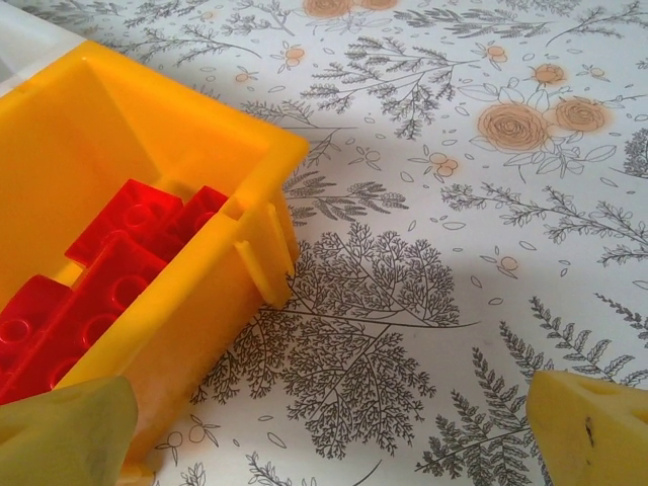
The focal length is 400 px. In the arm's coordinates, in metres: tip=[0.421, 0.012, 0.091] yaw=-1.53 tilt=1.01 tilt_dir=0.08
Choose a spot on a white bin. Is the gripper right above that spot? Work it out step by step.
White bin: pixel (20, 41)
Spot straight below the gripper: (344, 433)
Error right in the picture ≈ -0.151 m
Error up in the picture ≈ 0.170 m
Picture right, in the arm's axes = (cos(yaw), sin(yaw)) = (cos(-1.53), sin(-1.53)) = (0.041, -0.999)
Picture up, in the arm's axes = (-sin(yaw), cos(yaw)) = (0.999, 0.041)
Move = error right × picture right + error up × picture up = -0.151 × (0.041, -0.999) + 0.170 × (0.999, 0.041) = (0.164, 0.158) m
Target = tip + move = (0.421, 0.012) + (0.164, 0.158) = (0.585, 0.170) m
Length of the move = √(0.164² + 0.158²) = 0.228 m
Lined up (within 0.02 m)? 0.228 ≥ 0.02, so no
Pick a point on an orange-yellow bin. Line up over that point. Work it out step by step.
Orange-yellow bin: pixel (182, 122)
Spot straight below the gripper: (344, 433)
Error right in the picture ≈ -0.058 m
Error up in the picture ≈ 0.104 m
Picture right, in the arm's axes = (cos(yaw), sin(yaw)) = (cos(-1.53), sin(-1.53)) = (0.041, -0.999)
Picture up, in the arm's axes = (-sin(yaw), cos(yaw)) = (0.999, 0.041)
Move = error right × picture right + error up × picture up = -0.058 × (0.041, -0.999) + 0.104 × (0.999, 0.041) = (0.102, 0.062) m
Target = tip + move = (0.421, 0.012) + (0.102, 0.062) = (0.523, 0.074) m
Length of the move = √(0.102² + 0.062²) = 0.119 m
Already lined up (within 0.02 m)? 0.119 ≥ 0.02, so no
